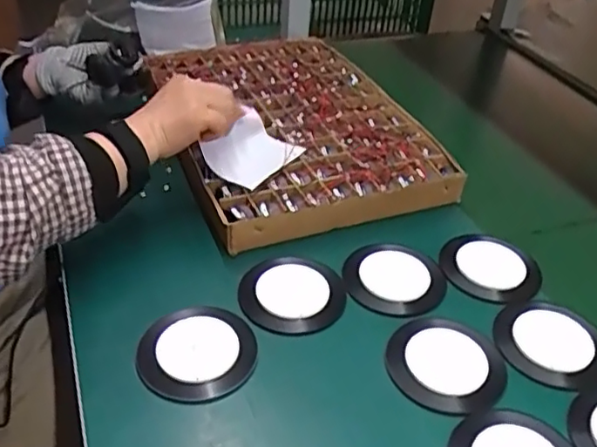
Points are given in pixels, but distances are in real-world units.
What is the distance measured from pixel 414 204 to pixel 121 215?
0.32 meters

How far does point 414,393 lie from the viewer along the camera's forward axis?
1.665 feet

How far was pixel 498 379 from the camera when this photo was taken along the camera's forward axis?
1.690 feet

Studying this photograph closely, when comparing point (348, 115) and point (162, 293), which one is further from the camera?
point (348, 115)

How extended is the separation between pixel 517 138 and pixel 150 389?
3.427 ft

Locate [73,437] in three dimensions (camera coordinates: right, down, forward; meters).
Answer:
(-0.253, 0.241, 0.685)

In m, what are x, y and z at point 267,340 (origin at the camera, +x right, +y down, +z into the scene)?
(-0.027, 0.104, 0.544)

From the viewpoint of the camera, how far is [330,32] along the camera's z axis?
162.2 centimetres

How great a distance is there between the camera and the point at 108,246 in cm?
62.4

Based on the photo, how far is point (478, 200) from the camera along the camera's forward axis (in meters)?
1.36

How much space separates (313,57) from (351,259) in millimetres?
439

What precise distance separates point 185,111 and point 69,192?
142mm

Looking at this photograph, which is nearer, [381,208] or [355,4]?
[381,208]

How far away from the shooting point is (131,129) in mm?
569

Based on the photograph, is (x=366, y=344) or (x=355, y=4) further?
(x=355, y=4)

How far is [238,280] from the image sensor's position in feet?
2.03

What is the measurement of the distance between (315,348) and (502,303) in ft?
0.65

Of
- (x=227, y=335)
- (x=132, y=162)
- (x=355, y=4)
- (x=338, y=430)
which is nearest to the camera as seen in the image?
(x=338, y=430)

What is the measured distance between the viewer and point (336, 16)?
5.205 ft

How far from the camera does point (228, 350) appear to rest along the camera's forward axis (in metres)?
0.52

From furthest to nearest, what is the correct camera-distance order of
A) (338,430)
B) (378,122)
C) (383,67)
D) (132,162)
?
1. (383,67)
2. (378,122)
3. (132,162)
4. (338,430)

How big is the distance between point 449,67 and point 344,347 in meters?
0.96

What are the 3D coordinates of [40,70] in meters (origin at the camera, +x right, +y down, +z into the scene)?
(-0.352, -0.209, 0.836)
